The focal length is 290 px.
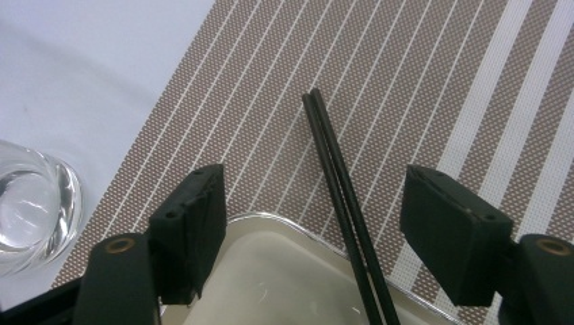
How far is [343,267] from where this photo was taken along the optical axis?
0.143m

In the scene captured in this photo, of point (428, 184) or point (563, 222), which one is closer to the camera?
point (428, 184)

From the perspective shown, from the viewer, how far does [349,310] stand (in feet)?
0.456

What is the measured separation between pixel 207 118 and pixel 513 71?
0.164m

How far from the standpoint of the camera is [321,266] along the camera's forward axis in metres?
0.143

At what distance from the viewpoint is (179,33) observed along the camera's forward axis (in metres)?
0.173

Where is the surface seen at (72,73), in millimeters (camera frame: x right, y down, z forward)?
(-128, -54, 175)

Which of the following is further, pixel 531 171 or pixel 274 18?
pixel 274 18

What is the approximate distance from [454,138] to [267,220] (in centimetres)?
10.4

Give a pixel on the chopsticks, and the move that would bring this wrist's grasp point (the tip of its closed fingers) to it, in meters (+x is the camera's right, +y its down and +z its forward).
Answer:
[343,197], offset (0.020, 0.009, 0.036)

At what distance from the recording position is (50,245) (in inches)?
6.12

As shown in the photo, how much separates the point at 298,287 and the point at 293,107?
0.302ft

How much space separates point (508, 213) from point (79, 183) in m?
0.223

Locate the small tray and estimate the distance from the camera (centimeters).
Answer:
(284, 270), 14.4 centimeters

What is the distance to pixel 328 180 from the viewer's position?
0.489 feet

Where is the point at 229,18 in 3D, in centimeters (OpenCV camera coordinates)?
(-3.3, -8.6, 17.2)

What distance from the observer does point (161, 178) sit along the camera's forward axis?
0.521ft

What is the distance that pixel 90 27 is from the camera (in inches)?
7.06

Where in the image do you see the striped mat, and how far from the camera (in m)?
(378, 75), 0.158 m

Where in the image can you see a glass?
(31,203)

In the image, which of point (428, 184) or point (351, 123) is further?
point (351, 123)
